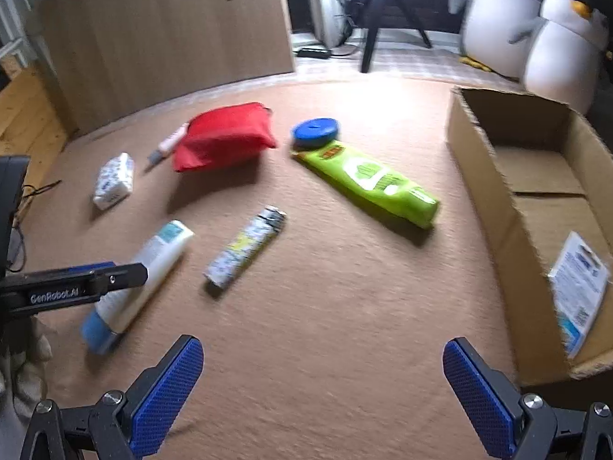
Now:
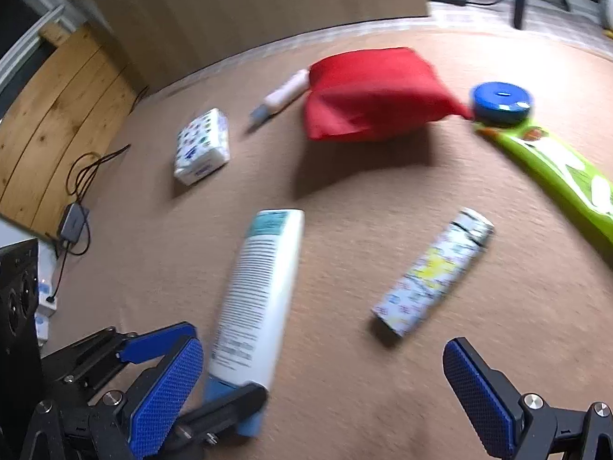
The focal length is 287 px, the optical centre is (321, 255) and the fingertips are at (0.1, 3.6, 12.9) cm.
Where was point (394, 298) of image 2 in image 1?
[215, 263]
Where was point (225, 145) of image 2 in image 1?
[130, 180]
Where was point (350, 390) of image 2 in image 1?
[191, 330]
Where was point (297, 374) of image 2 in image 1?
[161, 324]
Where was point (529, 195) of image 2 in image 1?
[321, 192]
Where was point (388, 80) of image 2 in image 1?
[227, 129]
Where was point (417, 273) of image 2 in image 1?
[230, 247]
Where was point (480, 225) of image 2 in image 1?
[275, 214]
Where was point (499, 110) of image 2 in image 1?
[308, 138]
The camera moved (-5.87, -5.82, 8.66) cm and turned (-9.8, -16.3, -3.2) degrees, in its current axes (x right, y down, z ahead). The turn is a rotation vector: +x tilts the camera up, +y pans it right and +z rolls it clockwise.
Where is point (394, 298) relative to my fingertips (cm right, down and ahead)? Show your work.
Match in image 1: (215, 263)
Lens distortion: too large to triangulate
Depth by eye: about 14.7 cm
Right of the camera: about 3.9 cm
Down from the camera: about 2.2 cm
From the fingertips = (right, down, depth) - fingertips = (3.9, 2.2, 14.7) - (0.1, 3.6, 12.9) = (3.8, -1.4, 1.8) cm
Between the fingers? no
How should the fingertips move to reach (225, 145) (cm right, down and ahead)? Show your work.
Match in image 1: (130, 180)
Lens distortion: too large to triangulate
Depth by eye: about 25.8 cm
Right of the camera: about -9.5 cm
Down from the camera: about -10.9 cm
From the fingertips = (right, down, depth) - fingertips = (-9.5, -10.9, 25.8) - (0.1, 3.6, 12.9) = (-9.6, -14.5, 12.9) cm
Between the fingers? no
